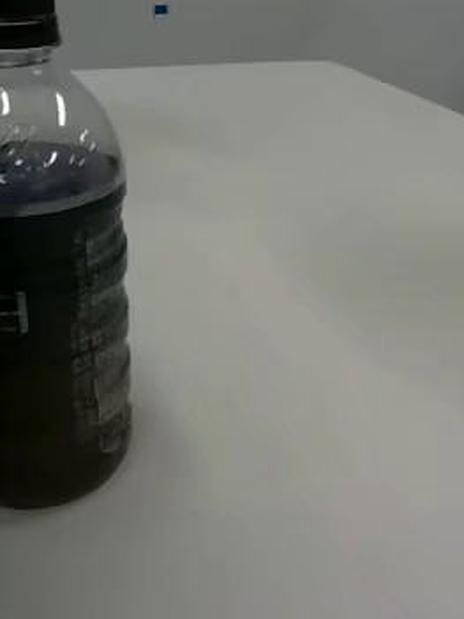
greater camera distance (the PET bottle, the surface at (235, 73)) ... The surface at (235, 73).
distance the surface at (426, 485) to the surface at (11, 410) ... 16.2 cm.
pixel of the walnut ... No walnut visible.
